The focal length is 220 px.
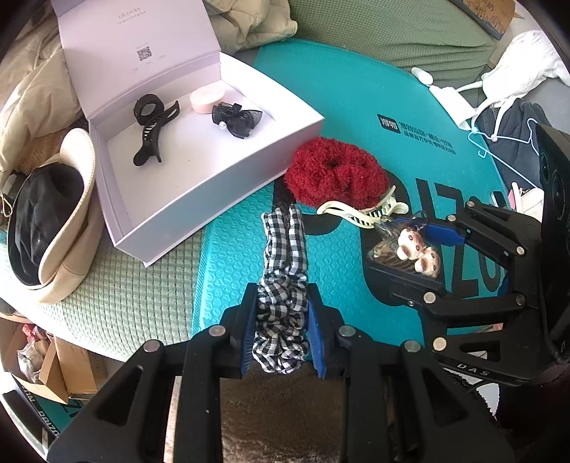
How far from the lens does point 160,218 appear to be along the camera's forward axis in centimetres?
16.9

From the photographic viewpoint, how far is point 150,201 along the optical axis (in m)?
0.24

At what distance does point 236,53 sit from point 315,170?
0.36 m

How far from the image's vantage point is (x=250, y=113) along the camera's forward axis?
274mm

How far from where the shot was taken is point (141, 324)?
0.20 m

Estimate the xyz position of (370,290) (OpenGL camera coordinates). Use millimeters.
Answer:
(104, -71, -235)

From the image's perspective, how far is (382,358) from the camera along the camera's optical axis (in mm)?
64

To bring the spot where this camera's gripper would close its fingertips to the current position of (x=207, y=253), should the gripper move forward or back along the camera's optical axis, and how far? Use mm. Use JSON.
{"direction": "forward", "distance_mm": 100}

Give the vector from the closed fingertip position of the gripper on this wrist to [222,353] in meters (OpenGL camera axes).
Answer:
(-0.021, -0.010, 0.062)

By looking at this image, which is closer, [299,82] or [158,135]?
[158,135]

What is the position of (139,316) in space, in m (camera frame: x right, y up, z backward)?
(-0.162, -0.098, -0.199)

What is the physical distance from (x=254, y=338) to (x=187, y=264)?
160 mm

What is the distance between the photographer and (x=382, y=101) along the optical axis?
38.6cm

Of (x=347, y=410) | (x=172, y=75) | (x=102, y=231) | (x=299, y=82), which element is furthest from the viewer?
(x=299, y=82)

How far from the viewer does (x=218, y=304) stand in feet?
0.70

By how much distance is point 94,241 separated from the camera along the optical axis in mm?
188

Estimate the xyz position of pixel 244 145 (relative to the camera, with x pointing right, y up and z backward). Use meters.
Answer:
(-0.051, 0.118, -0.284)

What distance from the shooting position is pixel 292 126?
0.29m

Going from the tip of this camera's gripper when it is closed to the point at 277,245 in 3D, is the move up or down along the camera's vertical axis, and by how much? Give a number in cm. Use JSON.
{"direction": "up", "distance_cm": 2.6}

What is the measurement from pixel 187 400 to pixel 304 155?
235 millimetres

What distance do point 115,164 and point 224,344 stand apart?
328 mm

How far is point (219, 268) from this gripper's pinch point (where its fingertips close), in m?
0.12

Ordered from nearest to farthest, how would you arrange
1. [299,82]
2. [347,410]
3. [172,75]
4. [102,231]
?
[347,410] → [102,231] → [172,75] → [299,82]

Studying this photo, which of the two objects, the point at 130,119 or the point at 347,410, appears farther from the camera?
the point at 130,119

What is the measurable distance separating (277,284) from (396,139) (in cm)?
37.2

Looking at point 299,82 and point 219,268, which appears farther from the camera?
point 299,82

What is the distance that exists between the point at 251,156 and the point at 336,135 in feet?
0.62
